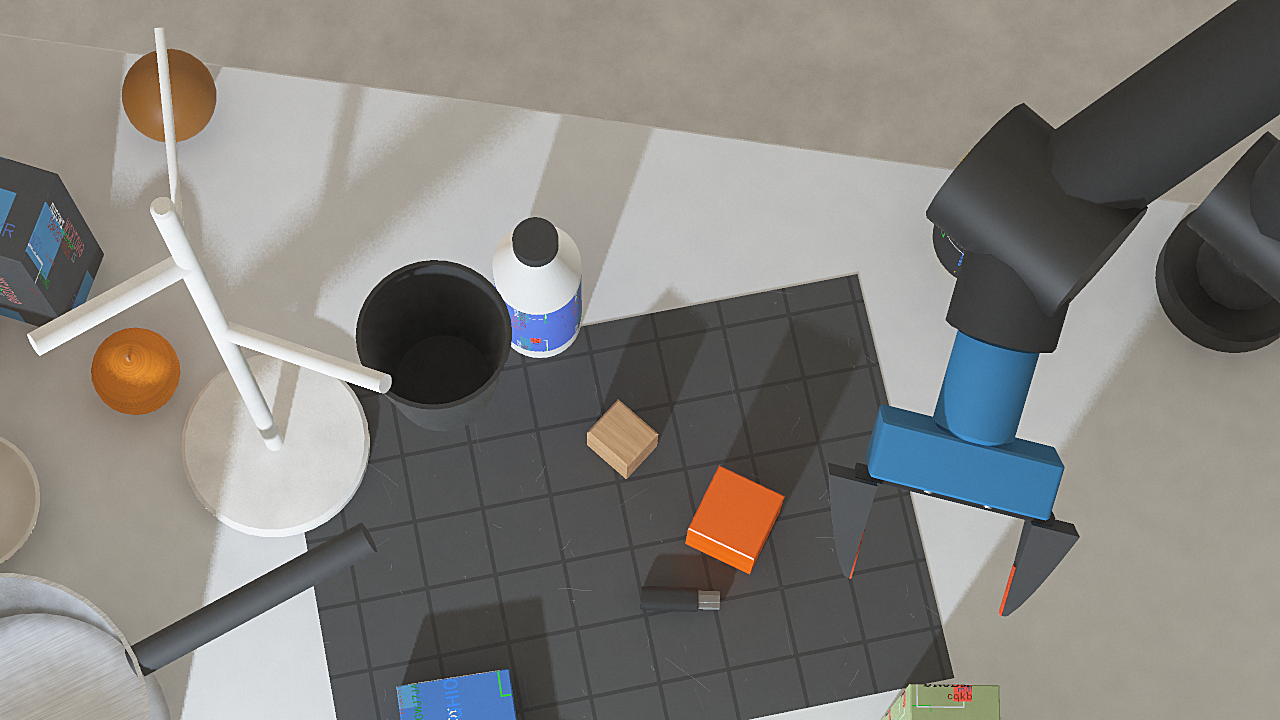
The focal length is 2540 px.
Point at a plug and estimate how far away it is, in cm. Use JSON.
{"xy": [678, 599], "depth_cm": 173.6}
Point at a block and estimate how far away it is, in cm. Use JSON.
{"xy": [622, 439], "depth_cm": 174.2}
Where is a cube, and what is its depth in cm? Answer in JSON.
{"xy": [734, 519], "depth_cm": 171.6}
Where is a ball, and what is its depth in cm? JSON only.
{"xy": [185, 94], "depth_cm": 178.2}
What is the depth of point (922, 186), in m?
1.839
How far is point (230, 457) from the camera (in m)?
1.757
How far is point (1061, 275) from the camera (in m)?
1.337
